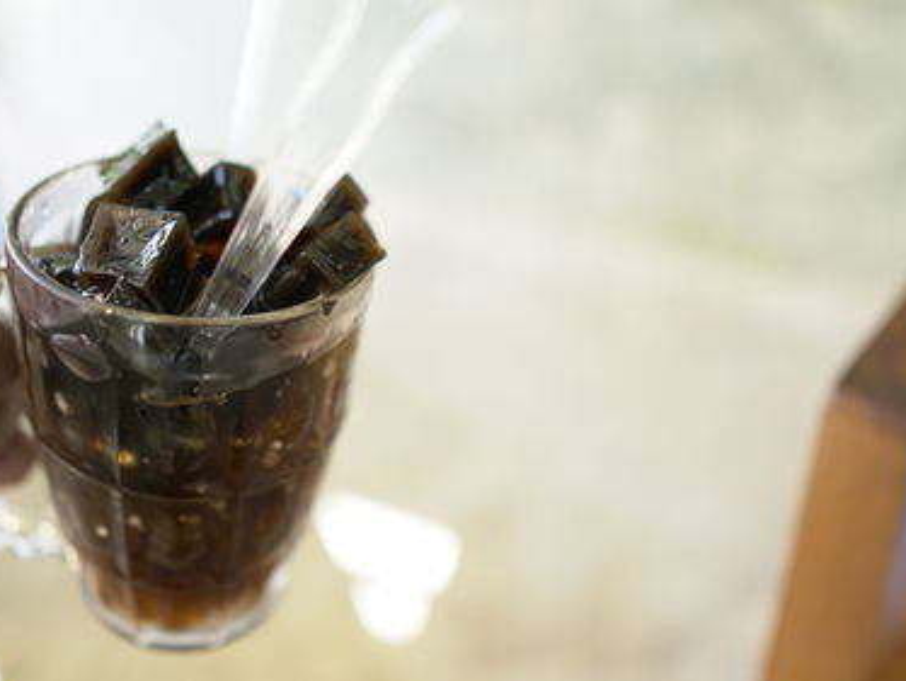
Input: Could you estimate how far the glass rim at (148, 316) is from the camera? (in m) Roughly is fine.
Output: about 0.31 metres
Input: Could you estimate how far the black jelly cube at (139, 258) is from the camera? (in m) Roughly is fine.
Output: about 0.31 metres
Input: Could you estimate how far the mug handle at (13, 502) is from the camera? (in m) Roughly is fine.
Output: about 0.42 metres
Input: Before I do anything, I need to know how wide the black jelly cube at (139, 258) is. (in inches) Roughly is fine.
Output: about 1 inch
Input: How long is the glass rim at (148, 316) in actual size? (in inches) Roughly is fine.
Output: about 3 inches
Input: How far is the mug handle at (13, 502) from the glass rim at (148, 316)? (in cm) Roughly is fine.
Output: about 13 centimetres
